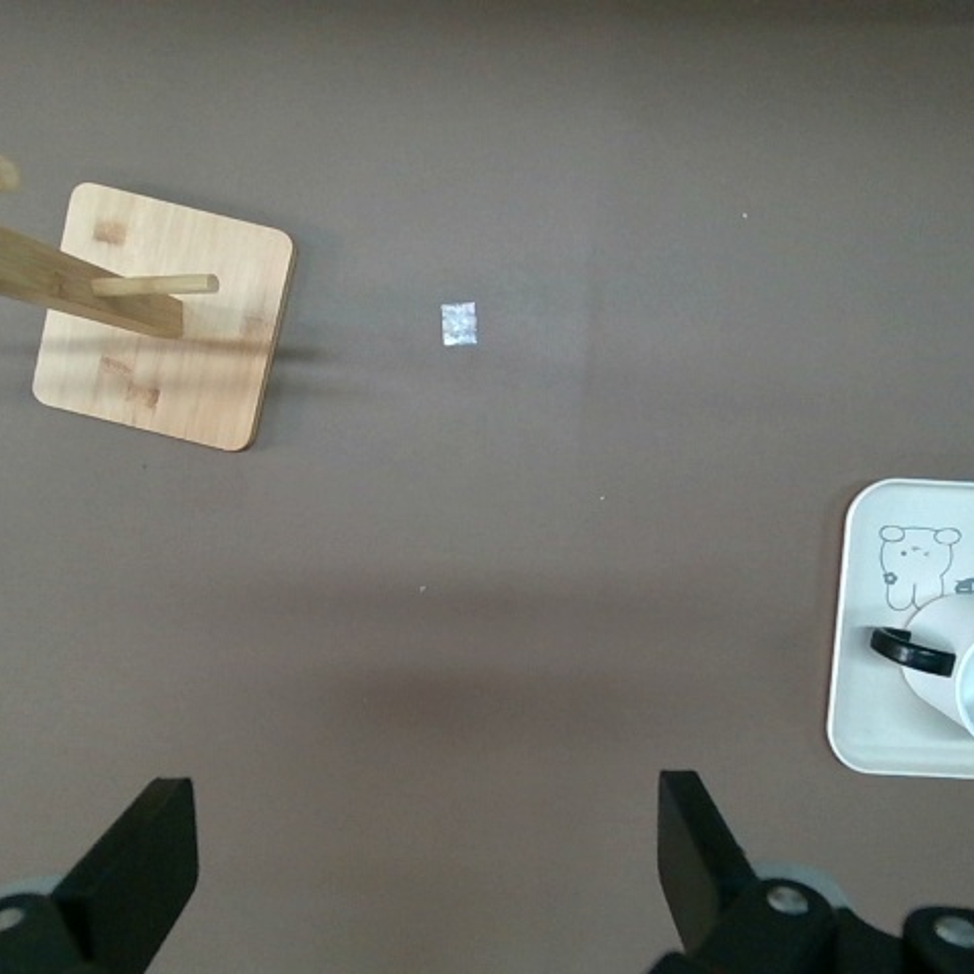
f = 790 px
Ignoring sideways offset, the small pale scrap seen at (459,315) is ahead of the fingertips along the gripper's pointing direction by 41.5 cm.
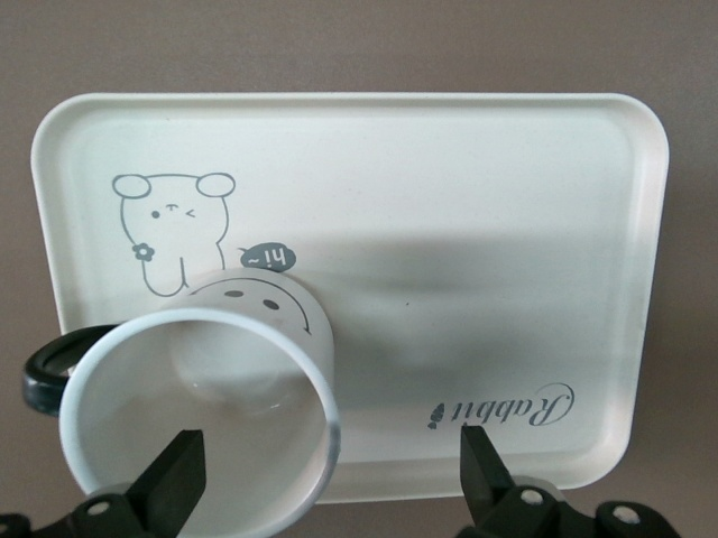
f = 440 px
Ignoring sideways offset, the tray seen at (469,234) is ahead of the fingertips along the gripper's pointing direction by 7.2 cm.
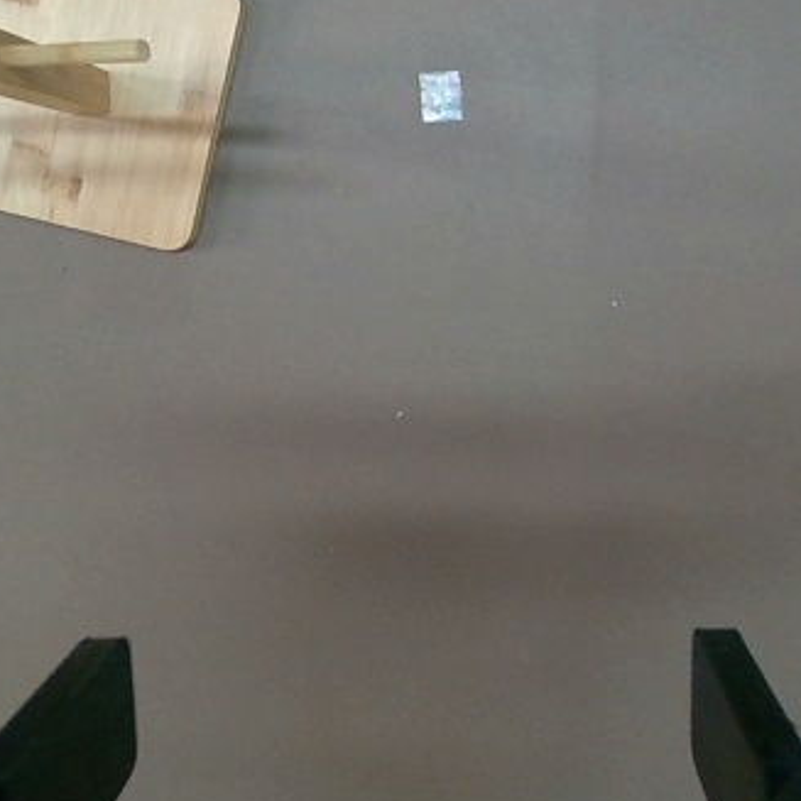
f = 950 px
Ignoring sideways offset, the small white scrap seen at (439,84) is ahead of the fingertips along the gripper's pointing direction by 41.9 cm.
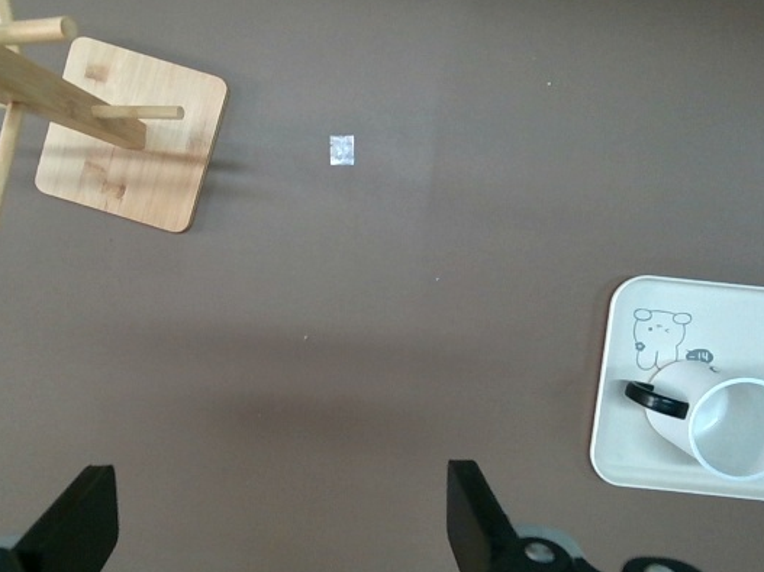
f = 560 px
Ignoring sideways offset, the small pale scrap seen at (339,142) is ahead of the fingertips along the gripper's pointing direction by 41.5 cm.
